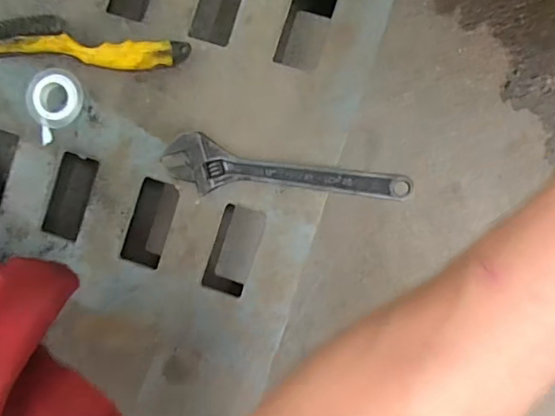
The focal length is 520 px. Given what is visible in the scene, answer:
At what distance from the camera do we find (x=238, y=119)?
2.063 ft

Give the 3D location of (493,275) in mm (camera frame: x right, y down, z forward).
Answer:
(94, 29, 227)

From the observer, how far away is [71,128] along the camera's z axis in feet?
2.06

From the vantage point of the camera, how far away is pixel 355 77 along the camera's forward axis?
62.6cm

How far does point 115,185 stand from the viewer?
0.64 meters

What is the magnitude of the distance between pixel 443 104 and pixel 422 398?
84.9cm

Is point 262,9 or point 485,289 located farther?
point 262,9

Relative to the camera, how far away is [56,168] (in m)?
0.64

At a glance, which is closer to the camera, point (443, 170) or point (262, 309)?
point (262, 309)

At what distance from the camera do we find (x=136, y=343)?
24.82 inches

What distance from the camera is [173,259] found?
62.8 centimetres

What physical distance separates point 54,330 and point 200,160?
0.28m

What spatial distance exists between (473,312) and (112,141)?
51.4 cm

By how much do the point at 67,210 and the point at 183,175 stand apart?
8.67 inches

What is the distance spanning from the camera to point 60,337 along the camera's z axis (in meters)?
0.63

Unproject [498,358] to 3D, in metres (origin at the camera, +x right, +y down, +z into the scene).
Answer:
(0.093, 0.063, 0.218)

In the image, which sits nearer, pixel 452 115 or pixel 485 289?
pixel 485 289

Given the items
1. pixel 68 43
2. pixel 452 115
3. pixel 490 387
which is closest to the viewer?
pixel 490 387

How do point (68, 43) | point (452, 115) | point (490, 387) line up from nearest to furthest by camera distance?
point (490, 387) < point (68, 43) < point (452, 115)

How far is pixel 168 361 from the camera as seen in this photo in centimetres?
62.0

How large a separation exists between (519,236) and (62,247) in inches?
21.86

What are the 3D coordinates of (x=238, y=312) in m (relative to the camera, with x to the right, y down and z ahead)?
(-0.047, 0.126, 0.615)

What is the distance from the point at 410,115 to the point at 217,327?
0.58 metres
